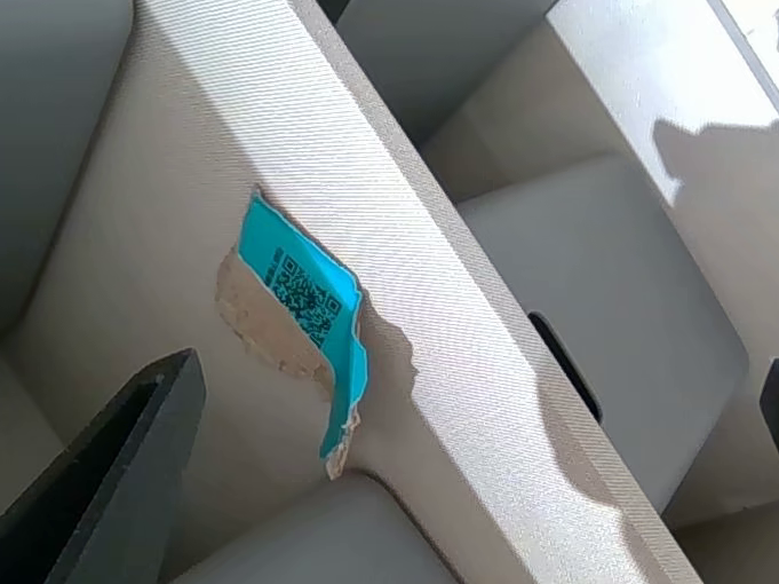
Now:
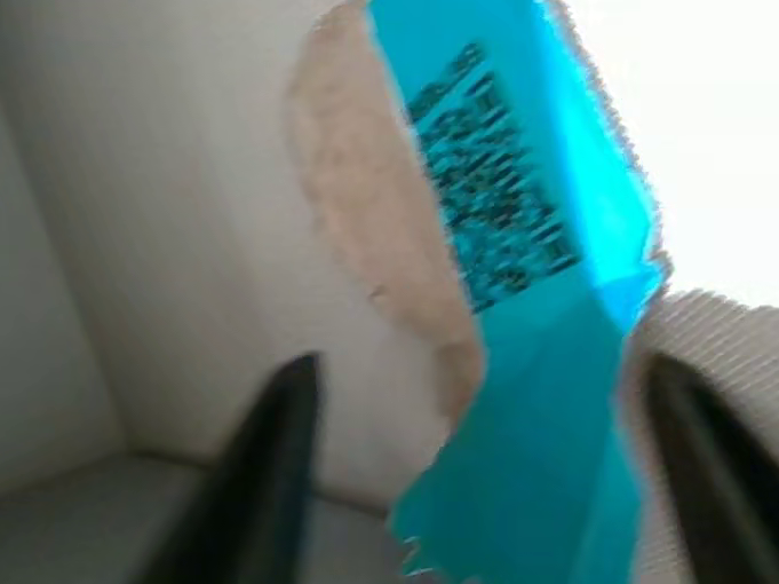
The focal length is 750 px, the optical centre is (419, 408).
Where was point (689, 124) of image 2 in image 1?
[352, 218]
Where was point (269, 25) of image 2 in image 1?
[188, 249]
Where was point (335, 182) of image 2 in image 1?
[240, 305]
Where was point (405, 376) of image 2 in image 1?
[304, 382]
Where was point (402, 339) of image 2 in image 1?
[295, 364]
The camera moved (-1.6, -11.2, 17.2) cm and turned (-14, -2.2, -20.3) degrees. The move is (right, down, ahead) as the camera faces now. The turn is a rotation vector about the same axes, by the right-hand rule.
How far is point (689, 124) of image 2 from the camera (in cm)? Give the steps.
Same point in image 1: (352, 218)
Lens distortion: small
With the camera's turn undone = (352, 218) rotated by (14, 2.2, 20.3) degrees = (487, 2)
Parallax in x = 487 - 689 = -202 px
Pixels from centre = 487 - 419 = 68 px
Depth = (focal length * move right - pixels from centre * move ahead) / parallax = (750 * (-1.6) - 68 * 17.2) / (-202) = (-1200 - 1169.6) / (-202) = -2369.6 / (-202) = 11.7 cm
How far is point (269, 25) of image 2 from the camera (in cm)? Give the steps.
Same point in image 1: (188, 249)
Lens distortion: small
With the camera's turn undone = (188, 249) rotated by (14, 2.2, 20.3) degrees = (307, -26)
Parallax in y = -26 - 25 = -51 px
Pixels from centre = -26 - 408 = -434 px
Depth = (focal length * move down - pixels from centre * move ahead) / parallax = (750 * (-11.2) - (-434) * 17.2) / (-51) = (-8400 - (-7464.8)) / (-51) = -935.2 / (-51) = 18.3 cm
